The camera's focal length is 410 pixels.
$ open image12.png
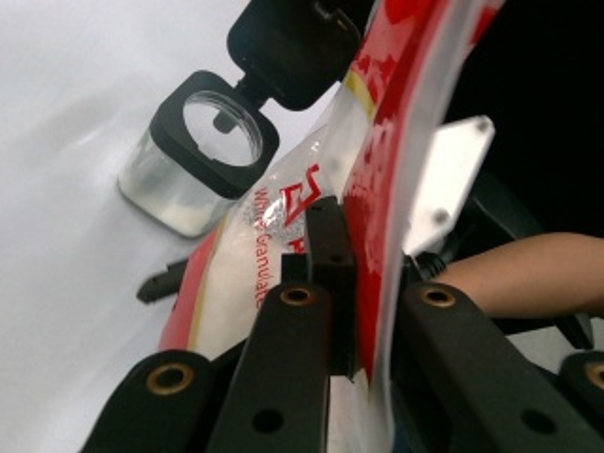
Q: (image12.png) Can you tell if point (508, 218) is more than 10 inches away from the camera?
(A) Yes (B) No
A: A
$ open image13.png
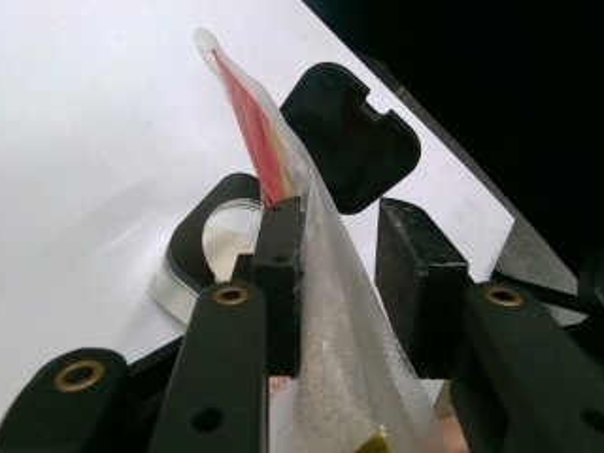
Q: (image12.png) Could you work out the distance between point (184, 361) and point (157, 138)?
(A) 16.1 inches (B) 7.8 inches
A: B
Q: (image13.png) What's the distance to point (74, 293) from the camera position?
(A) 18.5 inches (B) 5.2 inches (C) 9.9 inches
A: C
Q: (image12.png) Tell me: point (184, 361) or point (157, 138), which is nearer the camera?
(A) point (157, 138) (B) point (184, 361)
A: B
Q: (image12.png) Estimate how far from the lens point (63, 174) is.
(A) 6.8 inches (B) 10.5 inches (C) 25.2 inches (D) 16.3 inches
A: B
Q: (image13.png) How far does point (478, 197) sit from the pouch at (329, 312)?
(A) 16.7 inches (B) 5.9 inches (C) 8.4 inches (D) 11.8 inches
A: A
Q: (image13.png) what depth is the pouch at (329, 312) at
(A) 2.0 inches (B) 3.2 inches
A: B
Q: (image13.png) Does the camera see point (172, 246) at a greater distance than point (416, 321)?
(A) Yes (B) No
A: A
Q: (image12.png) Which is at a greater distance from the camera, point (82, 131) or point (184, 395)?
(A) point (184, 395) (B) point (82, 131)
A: B
